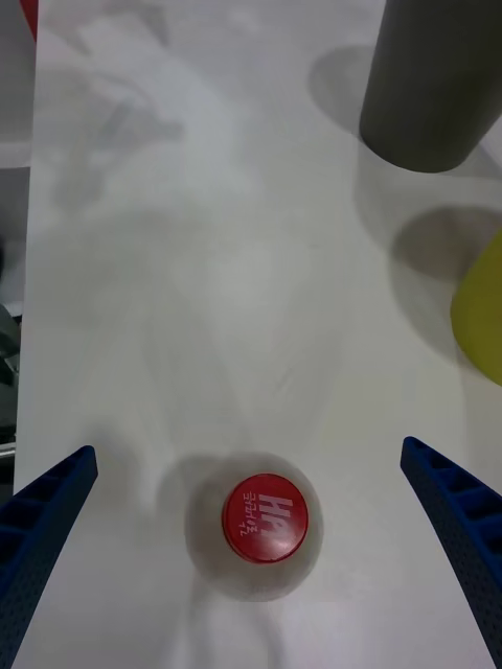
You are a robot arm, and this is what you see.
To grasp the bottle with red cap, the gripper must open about 10.8 cm.
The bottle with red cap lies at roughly 14.1 cm from the camera.
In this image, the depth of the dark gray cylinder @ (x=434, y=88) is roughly 42.6 cm.
